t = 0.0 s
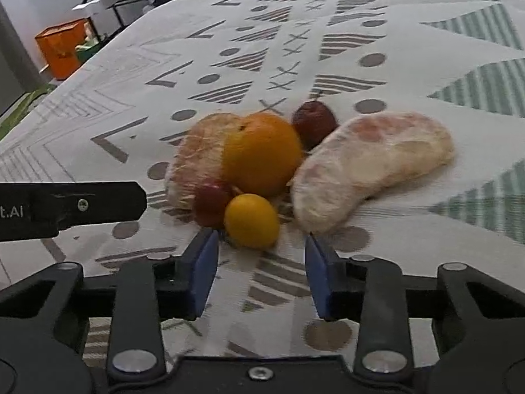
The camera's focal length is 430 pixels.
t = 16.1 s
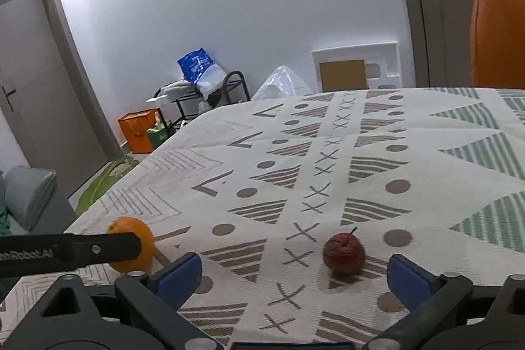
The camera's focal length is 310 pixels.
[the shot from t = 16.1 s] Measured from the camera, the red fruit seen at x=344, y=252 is 172 millimeters away.
